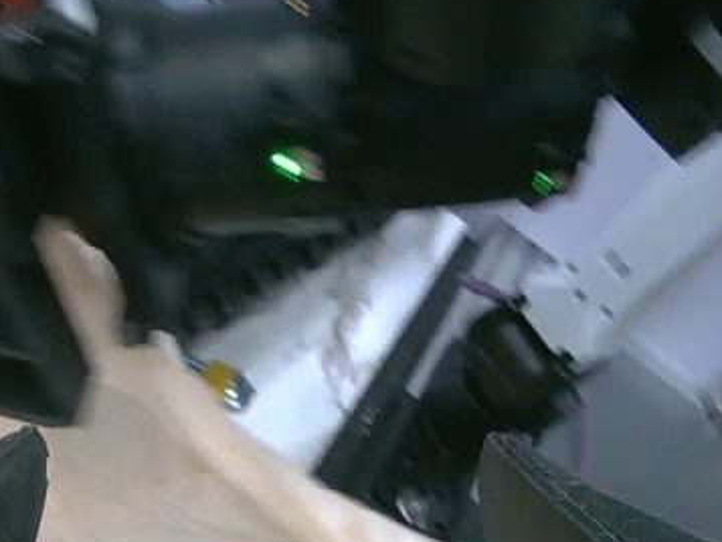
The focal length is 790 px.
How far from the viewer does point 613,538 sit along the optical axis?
92mm

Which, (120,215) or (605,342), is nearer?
(120,215)

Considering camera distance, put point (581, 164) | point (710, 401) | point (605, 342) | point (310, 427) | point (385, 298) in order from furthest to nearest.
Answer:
point (710, 401) > point (385, 298) > point (310, 427) > point (605, 342) > point (581, 164)

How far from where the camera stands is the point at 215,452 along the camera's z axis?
0.740 ft

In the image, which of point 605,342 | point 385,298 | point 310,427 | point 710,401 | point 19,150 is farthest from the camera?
point 710,401

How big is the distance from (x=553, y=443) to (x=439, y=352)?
12.4 cm

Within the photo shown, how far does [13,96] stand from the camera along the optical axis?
163mm

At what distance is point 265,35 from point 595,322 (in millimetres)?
357

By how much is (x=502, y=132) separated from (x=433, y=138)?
0.049 feet

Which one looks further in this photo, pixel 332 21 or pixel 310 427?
pixel 310 427

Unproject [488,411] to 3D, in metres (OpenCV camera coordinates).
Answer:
(0.088, 0.099, 0.556)

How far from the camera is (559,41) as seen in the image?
15.2 centimetres

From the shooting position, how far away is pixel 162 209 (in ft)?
0.614

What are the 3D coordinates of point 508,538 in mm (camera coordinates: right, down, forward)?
(24, 44, 128)

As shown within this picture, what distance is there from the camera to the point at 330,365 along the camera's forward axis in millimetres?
610

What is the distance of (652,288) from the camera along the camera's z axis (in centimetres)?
46.6

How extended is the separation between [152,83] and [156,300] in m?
0.052

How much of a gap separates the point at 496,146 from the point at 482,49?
1.39 inches

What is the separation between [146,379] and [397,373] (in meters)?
0.428

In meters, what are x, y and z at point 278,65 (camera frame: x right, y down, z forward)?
(-0.018, -0.044, 0.177)

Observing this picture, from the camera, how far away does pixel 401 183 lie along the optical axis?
7.37 inches

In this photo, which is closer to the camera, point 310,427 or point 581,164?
point 581,164

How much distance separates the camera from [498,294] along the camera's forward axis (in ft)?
2.557
